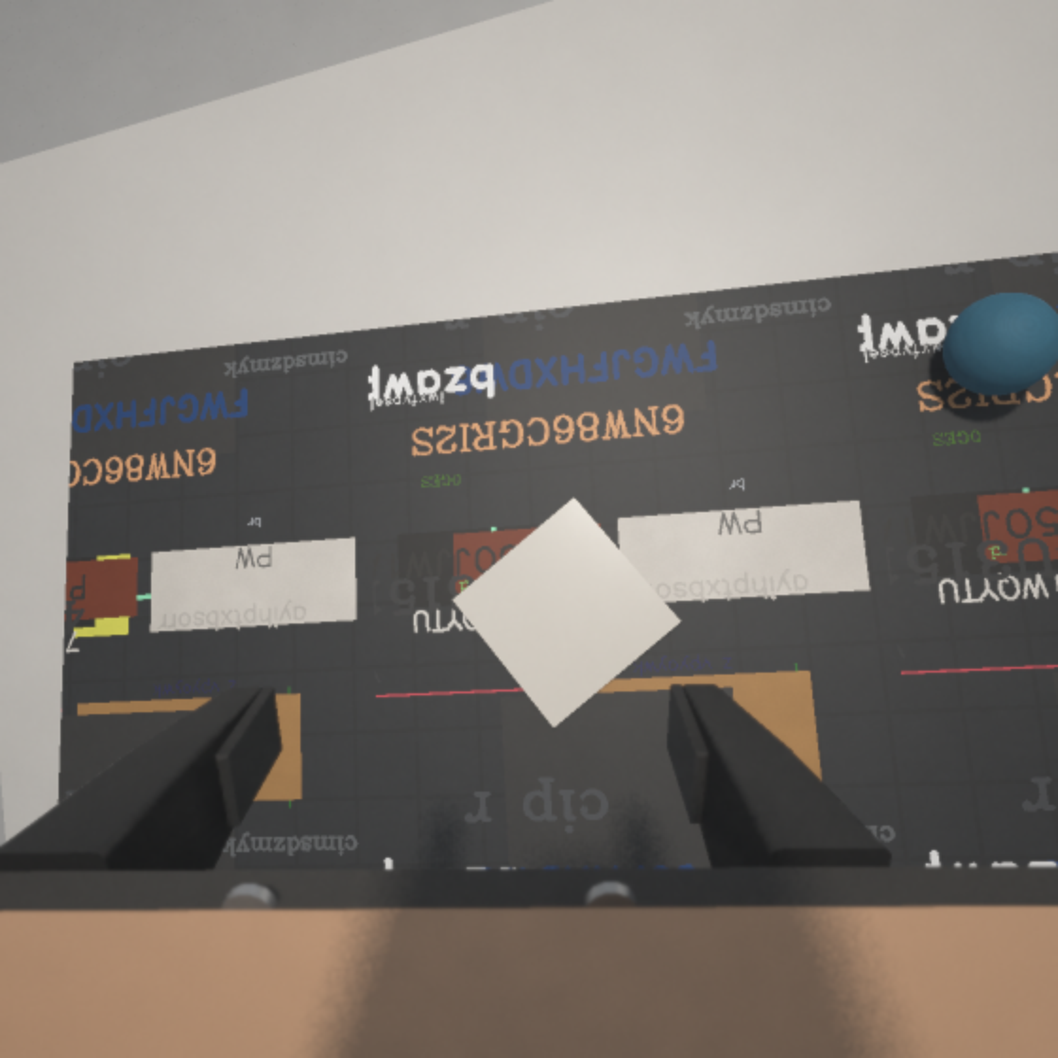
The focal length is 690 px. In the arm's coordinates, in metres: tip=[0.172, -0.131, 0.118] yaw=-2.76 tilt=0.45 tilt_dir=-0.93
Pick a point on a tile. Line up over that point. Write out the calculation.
Tile: at (565, 611)
Spot straight below the gripper: (566, 655)
Offset right in the picture ≈ 0.000 m
Offset up in the picture ≈ 0.018 m
Picture right, in the arm's axes = (cos(yaw), sin(yaw)) = (cos(-2.76), sin(-2.76)) = (-0.928, -0.372)
Picture up, in the arm's axes = (-sin(yaw), cos(yaw)) = (0.372, -0.928)
Move = offset right × picture right + offset up × picture up = 0.000 × (-0.928, -0.372) + 0.018 × (0.372, -0.928) = (0.007, -0.017) m
New position = tip + move = (0.172, -0.131) + (0.007, -0.017) = (0.179, -0.148) m
Distance to move = √(0.007² + (-0.017)²) = 0.018 m
Lined up already (within 0.02 m)? 0.018 < 0.02, so yes
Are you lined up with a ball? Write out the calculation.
Ball: at (1002, 344)
Spot straight below the gripper: (566, 655)
Offset right in the picture ≈ 0.169 m
Offset up in the picture ≈ 0.115 m
Picture right, in the arm's axes = (cos(yaw), sin(yaw)) = (cos(-2.76), sin(-2.76)) = (-0.928, -0.372)
Picture up, in the arm's axes = (-sin(yaw), cos(yaw)) = (0.372, -0.928)
Move = offset right × picture right + offset up × picture up = 0.169 × (-0.928, -0.372) + 0.115 × (0.372, -0.928) = (-0.114, -0.170) m
New position = tip + move = (0.172, -0.131) + (-0.114, -0.170) = (0.058, -0.301) m
Distance to move = √((-0.114)² + (-0.170)²) = 0.205 m
Lined up (within 0.02 m)? 0.205 ≥ 0.02, so no
